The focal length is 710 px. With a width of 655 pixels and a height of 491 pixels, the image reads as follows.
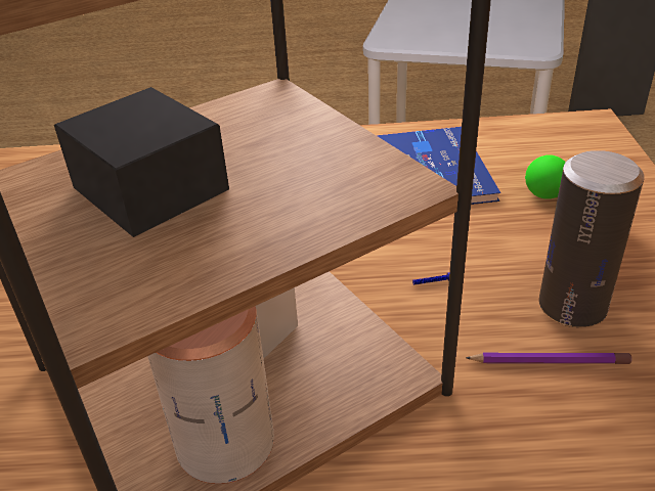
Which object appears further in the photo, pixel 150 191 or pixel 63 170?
pixel 63 170

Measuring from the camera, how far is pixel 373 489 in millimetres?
456

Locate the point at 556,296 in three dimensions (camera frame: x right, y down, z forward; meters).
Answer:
(0.176, 0.039, 0.550)

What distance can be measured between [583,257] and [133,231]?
32.0 cm

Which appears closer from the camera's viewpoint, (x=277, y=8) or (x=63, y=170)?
(x=63, y=170)

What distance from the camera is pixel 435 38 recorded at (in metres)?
1.63

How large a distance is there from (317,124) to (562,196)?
0.599 feet

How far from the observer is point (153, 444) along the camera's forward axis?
47.4cm

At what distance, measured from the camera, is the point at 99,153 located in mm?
373

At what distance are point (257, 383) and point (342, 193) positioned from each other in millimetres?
122

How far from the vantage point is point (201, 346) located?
1.233 feet

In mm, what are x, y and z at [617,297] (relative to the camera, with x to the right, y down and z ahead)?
(238, 43, 588)

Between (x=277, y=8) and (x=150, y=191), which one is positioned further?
(x=277, y=8)

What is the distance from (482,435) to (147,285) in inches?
10.25

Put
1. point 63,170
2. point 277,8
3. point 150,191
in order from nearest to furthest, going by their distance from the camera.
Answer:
point 150,191 → point 63,170 → point 277,8

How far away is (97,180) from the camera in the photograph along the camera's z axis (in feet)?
1.28

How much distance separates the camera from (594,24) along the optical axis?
204.8 centimetres

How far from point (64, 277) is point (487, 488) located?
11.42 inches

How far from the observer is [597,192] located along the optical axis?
482 millimetres

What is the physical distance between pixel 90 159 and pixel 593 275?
0.36 metres

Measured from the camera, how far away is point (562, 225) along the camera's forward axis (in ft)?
1.70

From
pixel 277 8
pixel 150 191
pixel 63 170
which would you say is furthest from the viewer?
pixel 277 8

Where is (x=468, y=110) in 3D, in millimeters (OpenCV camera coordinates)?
(74, -71, 374)
